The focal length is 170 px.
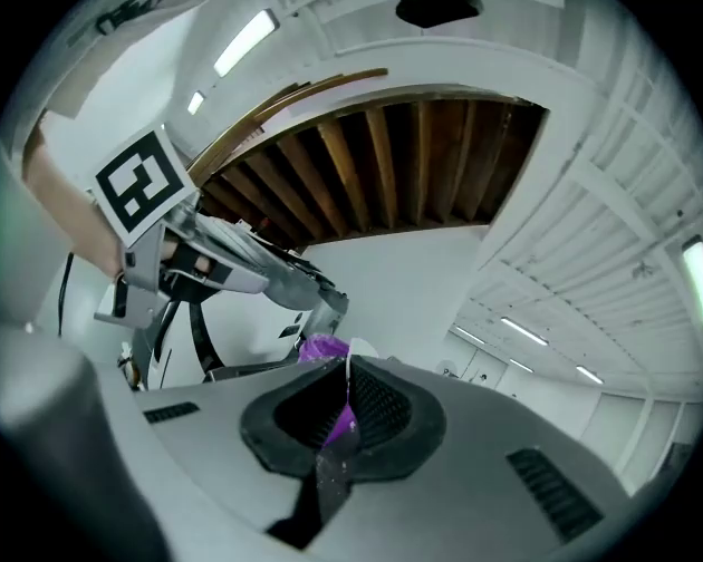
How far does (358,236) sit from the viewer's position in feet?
5.807

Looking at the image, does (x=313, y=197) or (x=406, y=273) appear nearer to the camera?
(x=313, y=197)

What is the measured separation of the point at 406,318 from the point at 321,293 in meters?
0.840

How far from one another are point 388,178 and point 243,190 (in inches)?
46.73

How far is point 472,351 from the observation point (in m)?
4.626

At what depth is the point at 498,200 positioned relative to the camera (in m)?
1.150

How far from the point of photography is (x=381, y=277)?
1.638m

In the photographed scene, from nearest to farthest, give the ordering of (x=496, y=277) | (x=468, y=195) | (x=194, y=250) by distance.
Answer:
(x=194, y=250)
(x=468, y=195)
(x=496, y=277)

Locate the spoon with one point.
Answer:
(347, 375)

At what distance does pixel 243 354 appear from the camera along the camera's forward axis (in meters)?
0.470

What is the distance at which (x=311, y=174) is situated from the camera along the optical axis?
3.636ft

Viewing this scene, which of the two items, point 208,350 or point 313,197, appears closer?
point 208,350

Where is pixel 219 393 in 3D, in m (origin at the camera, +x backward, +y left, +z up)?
(-0.052, 0.055, -0.048)

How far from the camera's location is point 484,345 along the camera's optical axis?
423.2 centimetres

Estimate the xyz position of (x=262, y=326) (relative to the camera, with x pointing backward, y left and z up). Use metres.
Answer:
(-0.493, 0.282, -0.146)

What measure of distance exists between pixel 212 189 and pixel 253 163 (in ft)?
1.690

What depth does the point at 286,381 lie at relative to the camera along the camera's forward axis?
71mm

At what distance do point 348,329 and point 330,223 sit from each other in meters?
1.048
